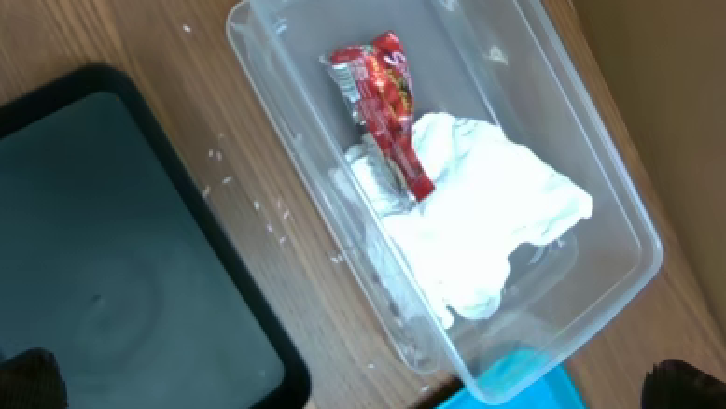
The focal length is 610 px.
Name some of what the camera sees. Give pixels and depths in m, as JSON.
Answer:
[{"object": "black tray", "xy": [77, 281], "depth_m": 0.408}]

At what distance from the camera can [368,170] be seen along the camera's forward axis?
18.07 inches

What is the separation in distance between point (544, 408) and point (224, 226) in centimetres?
31.3

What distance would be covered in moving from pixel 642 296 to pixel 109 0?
0.526m

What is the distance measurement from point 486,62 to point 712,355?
0.373 meters

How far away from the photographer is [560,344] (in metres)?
0.423

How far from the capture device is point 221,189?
44.5 centimetres

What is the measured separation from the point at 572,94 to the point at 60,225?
0.368 m

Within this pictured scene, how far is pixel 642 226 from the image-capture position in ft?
1.477

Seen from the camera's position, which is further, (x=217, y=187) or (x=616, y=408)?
(x=616, y=408)

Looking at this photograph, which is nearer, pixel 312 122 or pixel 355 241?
pixel 312 122

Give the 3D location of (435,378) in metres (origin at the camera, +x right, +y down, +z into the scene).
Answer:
(0.059, 0.139, 0.499)

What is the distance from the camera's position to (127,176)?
0.420m

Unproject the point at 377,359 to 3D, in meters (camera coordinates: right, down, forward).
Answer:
(0.012, 0.121, 0.483)

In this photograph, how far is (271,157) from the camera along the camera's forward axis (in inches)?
18.05

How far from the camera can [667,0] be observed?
486 millimetres

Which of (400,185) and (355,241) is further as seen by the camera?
(355,241)

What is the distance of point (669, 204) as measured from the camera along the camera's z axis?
1.932ft
